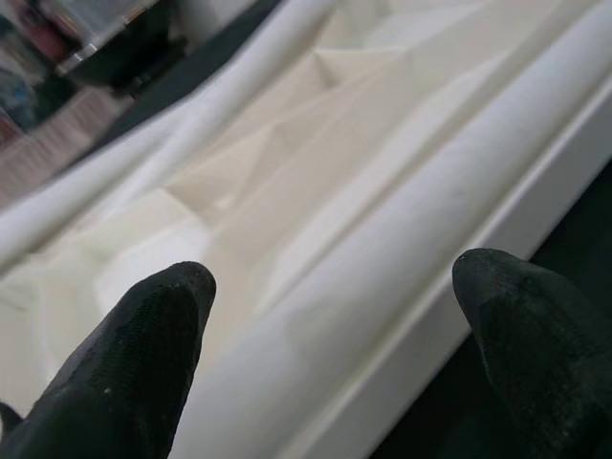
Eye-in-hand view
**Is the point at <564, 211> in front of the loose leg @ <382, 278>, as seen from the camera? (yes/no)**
no

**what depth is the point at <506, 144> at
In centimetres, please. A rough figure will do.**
approx. 13 centimetres

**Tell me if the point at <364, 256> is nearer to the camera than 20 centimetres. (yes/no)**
yes

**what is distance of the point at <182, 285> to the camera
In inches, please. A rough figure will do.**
approx. 3 inches

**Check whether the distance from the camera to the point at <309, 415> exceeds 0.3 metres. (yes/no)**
no

